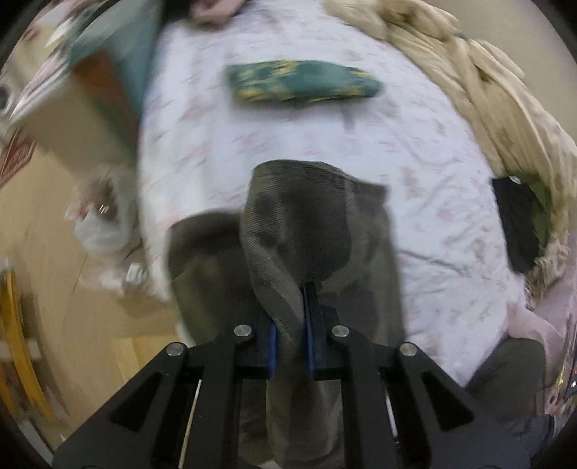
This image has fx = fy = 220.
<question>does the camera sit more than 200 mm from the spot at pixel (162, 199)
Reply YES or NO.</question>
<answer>YES</answer>
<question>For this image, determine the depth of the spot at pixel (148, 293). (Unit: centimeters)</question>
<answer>60.0 cm</answer>
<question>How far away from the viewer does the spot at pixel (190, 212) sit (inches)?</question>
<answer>10.7 in</answer>
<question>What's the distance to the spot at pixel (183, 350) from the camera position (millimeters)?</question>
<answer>64 mm</answer>
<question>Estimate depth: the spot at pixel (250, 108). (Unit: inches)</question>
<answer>13.7 in</answer>
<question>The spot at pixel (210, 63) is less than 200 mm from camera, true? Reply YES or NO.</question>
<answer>NO</answer>
